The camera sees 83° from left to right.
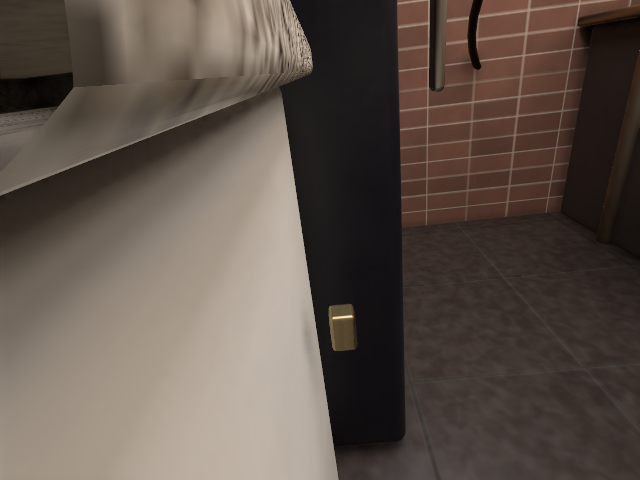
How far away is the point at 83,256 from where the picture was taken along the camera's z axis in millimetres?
70

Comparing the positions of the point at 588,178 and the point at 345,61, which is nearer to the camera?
the point at 345,61

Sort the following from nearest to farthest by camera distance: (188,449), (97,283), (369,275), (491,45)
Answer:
(97,283), (188,449), (369,275), (491,45)

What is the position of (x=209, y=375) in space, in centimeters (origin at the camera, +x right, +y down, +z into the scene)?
(-3.9, 4.7, 12.6)

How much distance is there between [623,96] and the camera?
148.0 cm

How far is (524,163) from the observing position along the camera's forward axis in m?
1.896

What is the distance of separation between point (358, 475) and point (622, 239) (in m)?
1.516

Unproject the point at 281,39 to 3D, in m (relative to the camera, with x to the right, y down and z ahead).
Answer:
(-0.010, -0.053, 0.095)

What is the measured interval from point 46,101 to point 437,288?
1.356 m

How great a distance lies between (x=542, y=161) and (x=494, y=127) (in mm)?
333

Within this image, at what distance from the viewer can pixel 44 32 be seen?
0.197 m

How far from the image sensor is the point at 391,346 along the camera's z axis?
75.3 centimetres

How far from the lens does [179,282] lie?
0.363ft

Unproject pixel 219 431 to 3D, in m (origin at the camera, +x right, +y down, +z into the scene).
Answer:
(-0.036, 0.069, 0.130)

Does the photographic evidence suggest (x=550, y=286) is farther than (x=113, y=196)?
Yes

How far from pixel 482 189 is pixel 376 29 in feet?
5.419

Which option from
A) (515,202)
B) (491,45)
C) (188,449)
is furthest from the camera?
(515,202)

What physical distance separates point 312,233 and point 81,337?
57.8 cm

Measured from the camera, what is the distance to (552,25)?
1631mm

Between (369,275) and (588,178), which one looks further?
(588,178)

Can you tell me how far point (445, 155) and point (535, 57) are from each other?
22.63 inches

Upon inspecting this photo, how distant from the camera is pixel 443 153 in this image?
1.874 metres

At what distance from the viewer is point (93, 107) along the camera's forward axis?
1.8 centimetres
